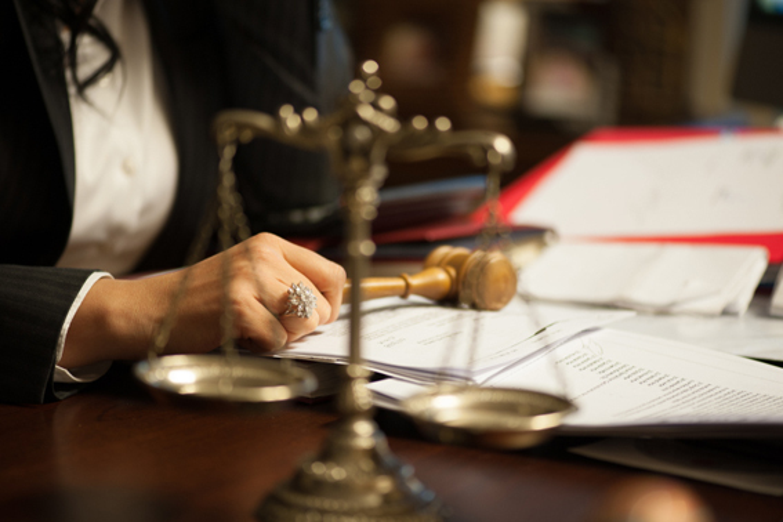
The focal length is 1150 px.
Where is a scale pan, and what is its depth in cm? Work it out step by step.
Location: (224, 380)
Endpoints: (134, 373), (316, 383)
Apparent size = sqrt((316 - 134)^2 + (383 - 373)^2) = 182 px
Real size ≈ 9.4 cm
Distance = focal length * real size / apparent size = 1150 * 9.4 / 182 = 59.4 cm
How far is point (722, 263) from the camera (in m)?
1.08
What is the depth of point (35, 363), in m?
0.73
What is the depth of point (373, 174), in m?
0.57
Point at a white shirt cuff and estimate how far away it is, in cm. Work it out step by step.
Location: (87, 369)
Endpoints: (75, 381), (91, 274)
Apparent size = sqrt((91 - 75)^2 + (381 - 274)^2) = 108 px
Real size ≈ 7.2 cm
Distance = focal length * real size / apparent size = 1150 * 7.2 / 108 = 76.7 cm
